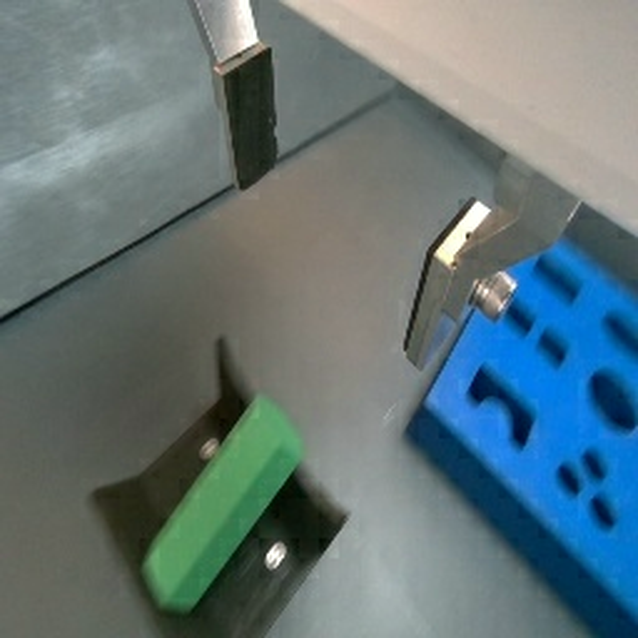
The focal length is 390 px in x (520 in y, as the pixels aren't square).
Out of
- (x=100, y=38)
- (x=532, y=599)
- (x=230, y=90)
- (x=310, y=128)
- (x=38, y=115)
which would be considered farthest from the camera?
(x=310, y=128)

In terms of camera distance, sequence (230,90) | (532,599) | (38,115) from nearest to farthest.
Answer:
(230,90) < (532,599) < (38,115)

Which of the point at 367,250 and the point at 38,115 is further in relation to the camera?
the point at 367,250

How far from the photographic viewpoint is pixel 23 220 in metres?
0.317

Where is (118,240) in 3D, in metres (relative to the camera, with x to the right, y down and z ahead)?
(-0.179, -0.055, 0.359)

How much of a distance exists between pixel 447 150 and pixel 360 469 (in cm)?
36.5

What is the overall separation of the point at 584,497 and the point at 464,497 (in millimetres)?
83

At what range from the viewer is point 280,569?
0.877 ft

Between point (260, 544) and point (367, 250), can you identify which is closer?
point (260, 544)

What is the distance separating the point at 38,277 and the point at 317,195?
277mm

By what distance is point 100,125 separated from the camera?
1.134ft

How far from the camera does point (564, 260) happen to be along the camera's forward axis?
1.282ft

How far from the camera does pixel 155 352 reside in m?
0.329

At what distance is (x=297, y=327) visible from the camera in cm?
36.4

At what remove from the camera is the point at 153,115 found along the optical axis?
1.217 ft

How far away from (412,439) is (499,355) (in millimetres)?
91

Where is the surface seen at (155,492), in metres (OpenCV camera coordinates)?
(-0.111, 0.093, 0.276)

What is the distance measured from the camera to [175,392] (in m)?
0.317

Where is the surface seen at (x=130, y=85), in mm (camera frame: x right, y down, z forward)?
(-168, -163, 359)

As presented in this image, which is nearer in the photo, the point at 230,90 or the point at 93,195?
the point at 230,90

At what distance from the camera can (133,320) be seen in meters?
0.339

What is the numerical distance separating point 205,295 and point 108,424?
117 mm

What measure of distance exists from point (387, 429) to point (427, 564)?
83 mm
